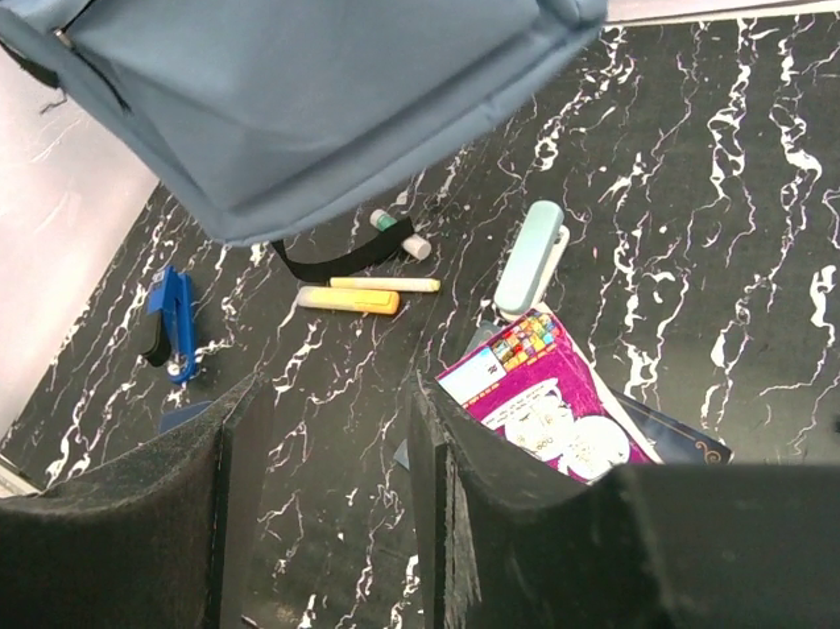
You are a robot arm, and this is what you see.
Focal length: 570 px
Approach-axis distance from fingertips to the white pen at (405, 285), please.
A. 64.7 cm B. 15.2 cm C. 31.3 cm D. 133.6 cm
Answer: C
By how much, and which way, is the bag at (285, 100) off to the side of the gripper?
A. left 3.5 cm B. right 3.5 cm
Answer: A
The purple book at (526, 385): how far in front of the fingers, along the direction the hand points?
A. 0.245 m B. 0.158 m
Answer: B
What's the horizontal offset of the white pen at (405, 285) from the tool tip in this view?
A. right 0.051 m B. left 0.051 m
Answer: A
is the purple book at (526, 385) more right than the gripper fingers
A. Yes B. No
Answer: A
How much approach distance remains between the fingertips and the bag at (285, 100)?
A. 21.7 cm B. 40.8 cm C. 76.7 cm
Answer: A
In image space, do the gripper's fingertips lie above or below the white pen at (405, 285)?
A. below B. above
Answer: A
